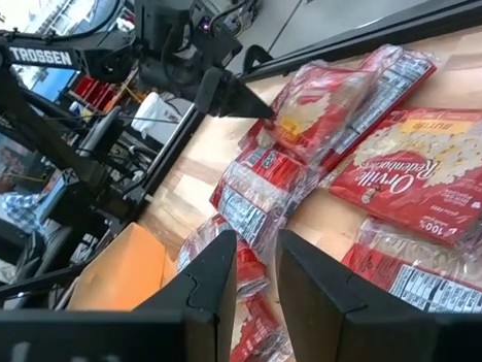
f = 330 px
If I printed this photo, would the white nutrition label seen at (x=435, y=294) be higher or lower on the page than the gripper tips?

lower

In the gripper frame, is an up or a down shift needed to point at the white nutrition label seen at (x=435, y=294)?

down

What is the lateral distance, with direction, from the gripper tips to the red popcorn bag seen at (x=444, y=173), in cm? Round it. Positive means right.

+13

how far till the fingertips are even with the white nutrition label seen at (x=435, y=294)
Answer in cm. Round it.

6

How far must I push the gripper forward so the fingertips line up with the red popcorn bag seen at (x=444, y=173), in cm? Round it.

10

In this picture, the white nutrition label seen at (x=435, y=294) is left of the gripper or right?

right

